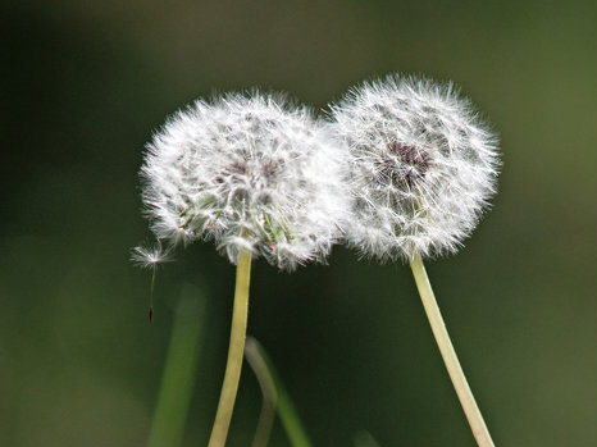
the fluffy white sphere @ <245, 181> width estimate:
4.4 centimeters
